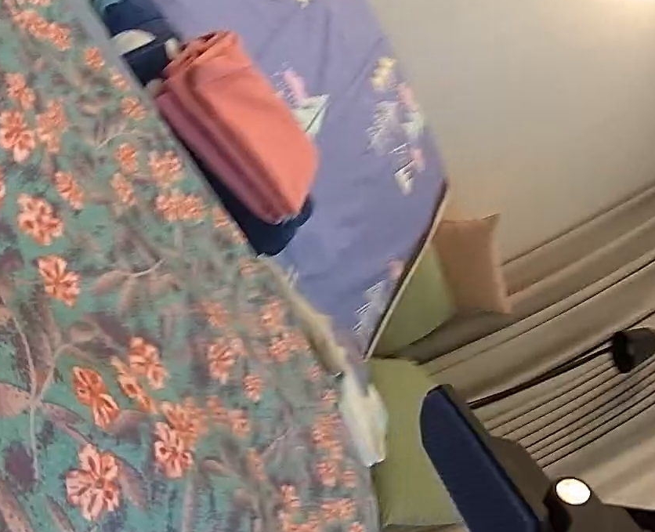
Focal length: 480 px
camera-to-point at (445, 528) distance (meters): 1.27
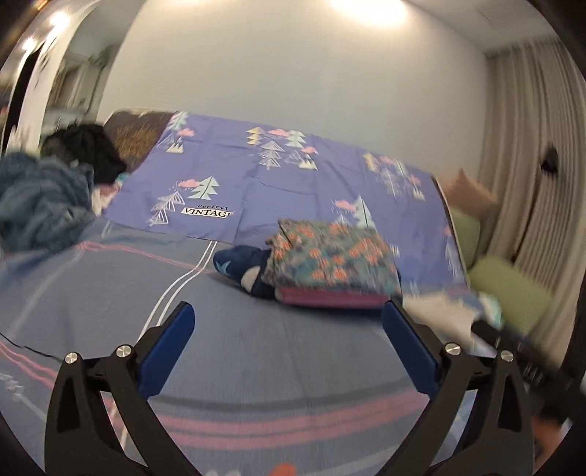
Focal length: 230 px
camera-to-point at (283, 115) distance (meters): 1.03
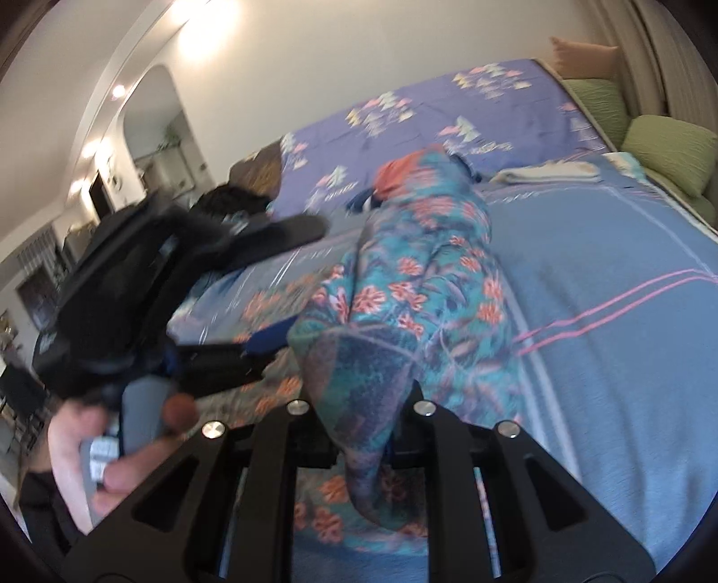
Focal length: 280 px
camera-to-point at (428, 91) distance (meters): 1.05
